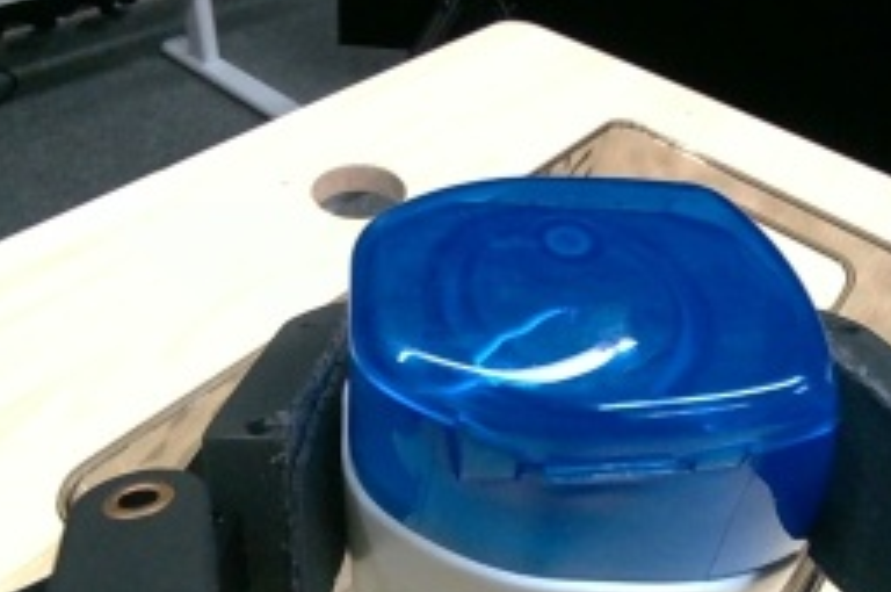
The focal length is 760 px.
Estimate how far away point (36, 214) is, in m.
1.312
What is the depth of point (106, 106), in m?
1.575
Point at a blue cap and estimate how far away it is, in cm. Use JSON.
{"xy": [589, 388], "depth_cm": 6.8}
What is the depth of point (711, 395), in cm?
6.9
